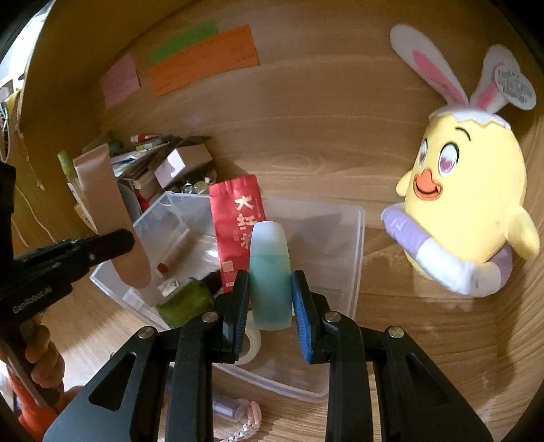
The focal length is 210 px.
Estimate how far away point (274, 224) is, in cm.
14.6
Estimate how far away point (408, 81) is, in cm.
16.3
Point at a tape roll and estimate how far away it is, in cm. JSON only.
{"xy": [252, 332], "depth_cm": 15.2}
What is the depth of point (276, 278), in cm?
11.7
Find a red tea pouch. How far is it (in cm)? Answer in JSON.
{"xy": [237, 203], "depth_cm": 21.7}
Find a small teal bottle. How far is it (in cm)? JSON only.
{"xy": [269, 254], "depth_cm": 12.3}
